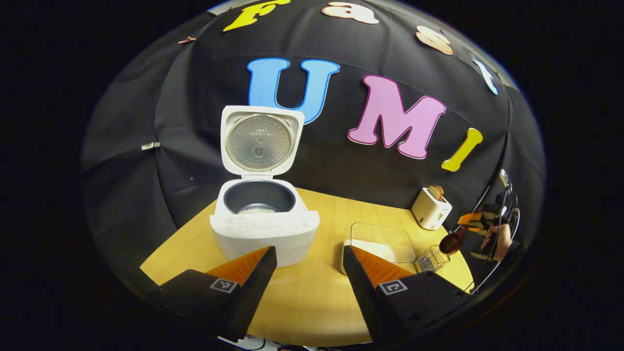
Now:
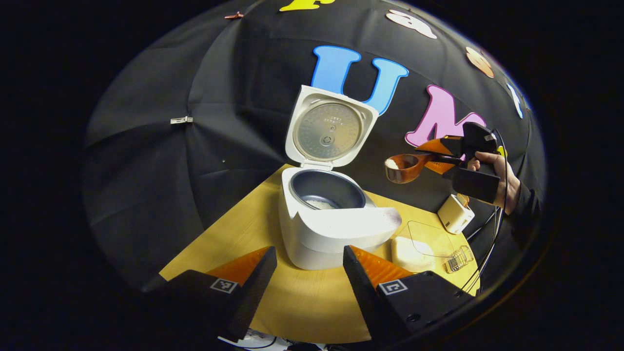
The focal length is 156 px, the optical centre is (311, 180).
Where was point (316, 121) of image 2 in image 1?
[243, 136]
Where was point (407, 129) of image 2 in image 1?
[349, 127]
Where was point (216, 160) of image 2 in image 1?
[185, 178]
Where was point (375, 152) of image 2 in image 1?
[320, 154]
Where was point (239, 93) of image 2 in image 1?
[194, 116]
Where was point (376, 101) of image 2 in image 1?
[309, 104]
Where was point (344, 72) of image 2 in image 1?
[276, 81]
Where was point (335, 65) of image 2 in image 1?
[266, 76]
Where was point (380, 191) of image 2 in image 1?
[341, 193]
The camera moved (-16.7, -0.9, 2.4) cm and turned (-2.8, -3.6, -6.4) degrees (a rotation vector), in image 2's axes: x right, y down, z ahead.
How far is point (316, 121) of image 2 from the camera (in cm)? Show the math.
Same point in image 1: (243, 136)
Lens distortion: too large to triangulate
Estimated depth ≈ 38.9 cm
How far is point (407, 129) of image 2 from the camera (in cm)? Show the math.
Same point in image 1: (349, 127)
Lens distortion: too large to triangulate
Estimated depth ≈ 48.1 cm
